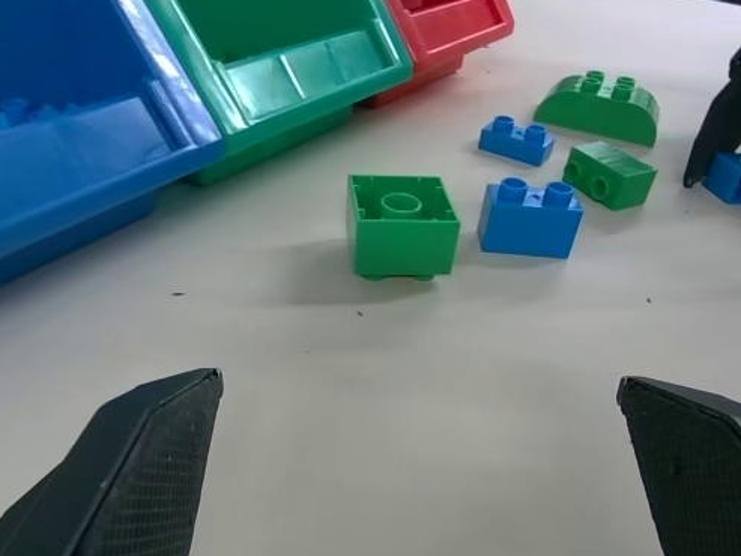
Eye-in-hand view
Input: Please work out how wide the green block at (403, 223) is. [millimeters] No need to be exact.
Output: 33 mm
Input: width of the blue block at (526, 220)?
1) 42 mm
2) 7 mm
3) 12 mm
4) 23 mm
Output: 4
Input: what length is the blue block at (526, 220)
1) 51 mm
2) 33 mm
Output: 2
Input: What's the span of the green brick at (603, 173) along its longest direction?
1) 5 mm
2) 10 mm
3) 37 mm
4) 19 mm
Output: 3
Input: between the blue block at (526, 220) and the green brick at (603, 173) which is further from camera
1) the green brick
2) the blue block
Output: 1
